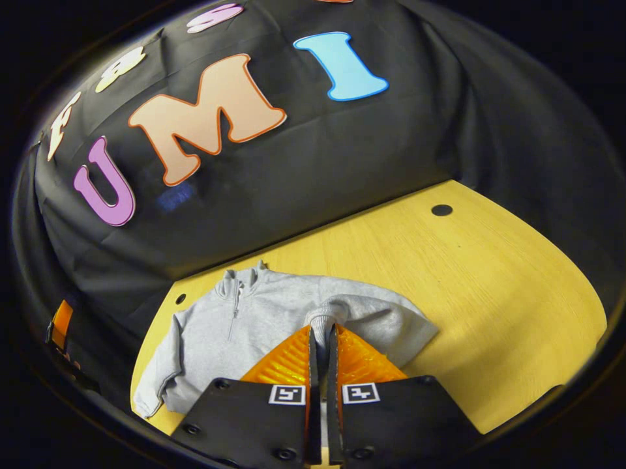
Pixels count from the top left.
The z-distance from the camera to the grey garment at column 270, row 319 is 0.356 metres.
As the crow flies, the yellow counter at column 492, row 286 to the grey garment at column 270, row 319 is 0.395 metres.
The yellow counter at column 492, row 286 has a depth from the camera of 0.226 metres.
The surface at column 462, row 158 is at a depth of 0.471 metres.
